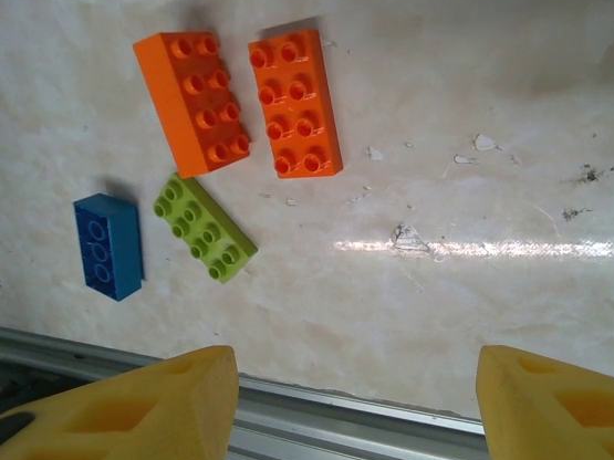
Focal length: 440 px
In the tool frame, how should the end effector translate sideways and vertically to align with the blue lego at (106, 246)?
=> left 15.7 cm, down 7.2 cm
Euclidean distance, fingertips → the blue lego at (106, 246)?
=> 24.0 cm
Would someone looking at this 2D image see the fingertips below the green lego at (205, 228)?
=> yes
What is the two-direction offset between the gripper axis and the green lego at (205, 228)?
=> left 8.2 cm, down 4.5 cm
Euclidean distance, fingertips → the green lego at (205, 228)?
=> 17.0 cm
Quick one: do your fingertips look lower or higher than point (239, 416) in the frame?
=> higher
